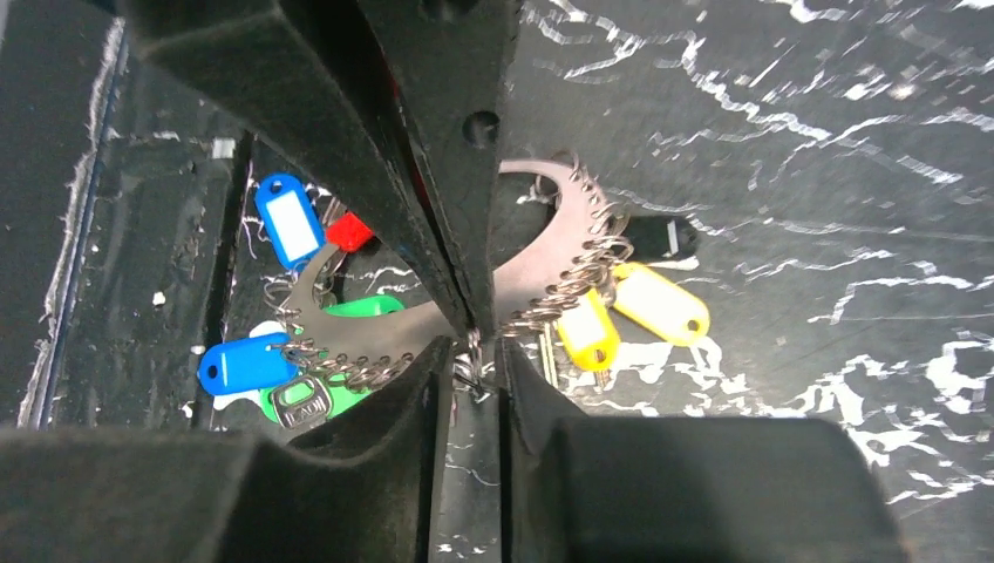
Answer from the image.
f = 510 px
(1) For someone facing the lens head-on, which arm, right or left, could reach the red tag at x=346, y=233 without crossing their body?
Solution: right
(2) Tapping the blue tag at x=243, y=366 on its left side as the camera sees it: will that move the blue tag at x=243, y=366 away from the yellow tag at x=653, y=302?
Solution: no
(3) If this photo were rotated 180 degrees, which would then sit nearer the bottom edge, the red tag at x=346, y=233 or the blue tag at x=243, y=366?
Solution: the red tag
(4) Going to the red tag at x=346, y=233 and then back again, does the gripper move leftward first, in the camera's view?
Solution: yes
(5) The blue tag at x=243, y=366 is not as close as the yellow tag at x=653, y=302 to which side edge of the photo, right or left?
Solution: right
